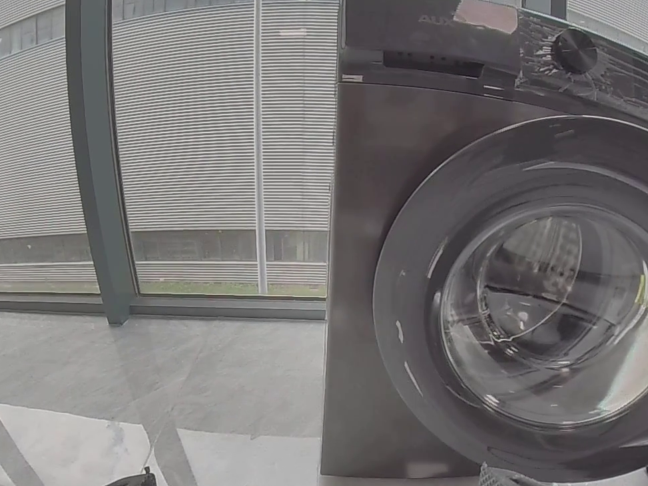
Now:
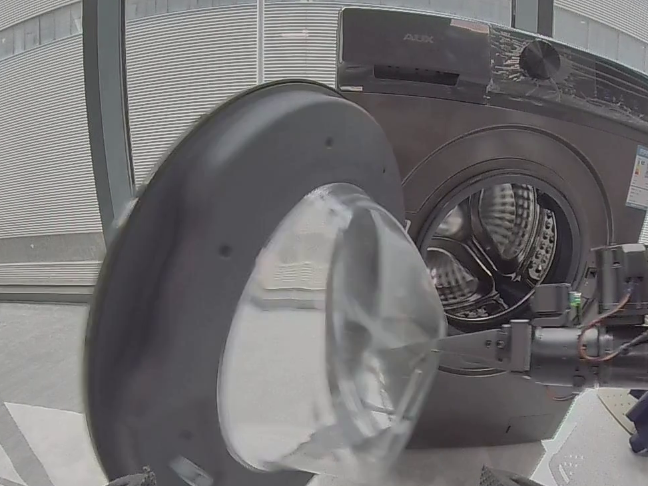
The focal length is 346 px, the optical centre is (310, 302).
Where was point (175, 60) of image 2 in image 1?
[166, 56]
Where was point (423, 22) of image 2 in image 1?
[441, 2]
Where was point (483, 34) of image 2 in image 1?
[510, 19]
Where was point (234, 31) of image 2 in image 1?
[229, 26]
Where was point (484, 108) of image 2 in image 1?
[509, 105]
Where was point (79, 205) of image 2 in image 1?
[67, 210]
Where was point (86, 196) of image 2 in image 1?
[78, 197]
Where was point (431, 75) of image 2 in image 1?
[450, 65]
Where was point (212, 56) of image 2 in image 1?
[205, 52]
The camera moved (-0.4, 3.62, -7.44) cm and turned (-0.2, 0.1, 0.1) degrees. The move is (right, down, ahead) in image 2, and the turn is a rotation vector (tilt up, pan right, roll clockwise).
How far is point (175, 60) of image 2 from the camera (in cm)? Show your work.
Same point in image 1: (166, 56)
Lens distortion: too large to triangulate
Estimated depth ≈ 102.1 cm
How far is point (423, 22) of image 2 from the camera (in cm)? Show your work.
Same point in image 1: (441, 2)
Lens distortion: too large to triangulate
Estimated depth ≈ 37.8 cm
